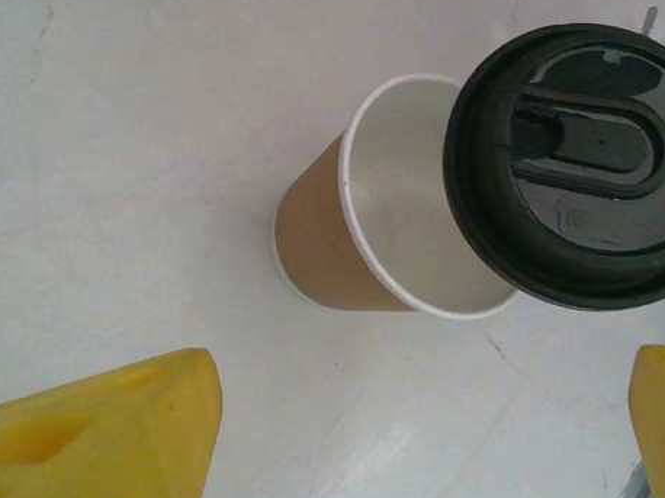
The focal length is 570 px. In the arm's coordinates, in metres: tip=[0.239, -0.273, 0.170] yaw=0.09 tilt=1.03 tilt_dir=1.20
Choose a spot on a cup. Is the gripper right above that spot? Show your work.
Cup: pixel (339, 241)
Spot straight below the gripper: (172, 403)
Gap right in the picture ≈ 0.026 m
Gap up in the picture ≈ 0.048 m
Picture right, in the arm's axes = (cos(yaw), sin(yaw)) = (cos(0.09), sin(0.09)) = (0.996, 0.090)
Picture up, in the arm's axes = (-sin(yaw), cos(yaw)) = (-0.090, 0.996)
Move = gap right × picture right + gap up × picture up = 0.026 × (0.996, 0.090) + 0.048 × (-0.090, 0.996) = (0.022, 0.050) m
New position = tip + move = (0.239, -0.273) + (0.022, 0.050) = (0.261, -0.223) m
Length of the move = √(0.022² + 0.050²) = 0.055 m
Lined up (within 0.02 m)? 0.055 ≥ 0.02, so no
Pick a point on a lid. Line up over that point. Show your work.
Lid: pixel (593, 183)
Spot straight below the gripper: (172, 403)
Gap right in the picture ≈ 0.061 m
Gap up in the picture ≈ 0.051 m
Picture right, in the arm's axes = (cos(yaw), sin(yaw)) = (cos(0.09), sin(0.09)) = (0.996, 0.090)
Picture up, in the arm's axes = (-sin(yaw), cos(yaw)) = (-0.090, 0.996)
Move = gap right × picture right + gap up × picture up = 0.061 × (0.996, 0.090) + 0.051 × (-0.090, 0.996) = (0.056, 0.056) m
New position = tip + move = (0.239, -0.273) + (0.056, 0.056) = (0.295, -0.217) m
Length of the move = √(0.056² + 0.056²) = 0.079 m
Lined up already (within 0.02 m)? 0.079 ≥ 0.02, so no
